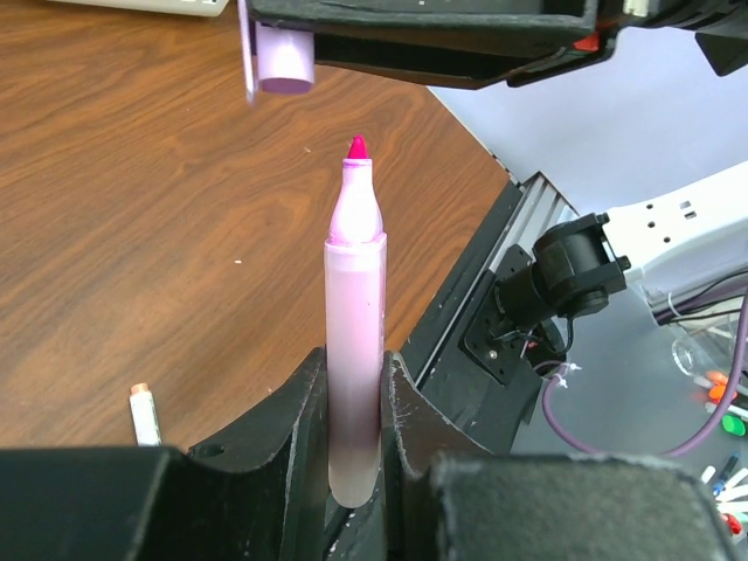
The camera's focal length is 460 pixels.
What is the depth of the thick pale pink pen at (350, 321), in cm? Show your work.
Actual size ≈ 1.5 cm
Edge pixels: (326, 321), (383, 321)
Size in pixels = 383 - 326 = 57 px
Distance from the camera = focal length * actual size / size in pixels = 460 * 1.5 / 57 = 12.1 cm
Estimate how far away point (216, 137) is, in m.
0.43
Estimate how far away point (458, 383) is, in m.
0.45
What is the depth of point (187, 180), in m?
0.39
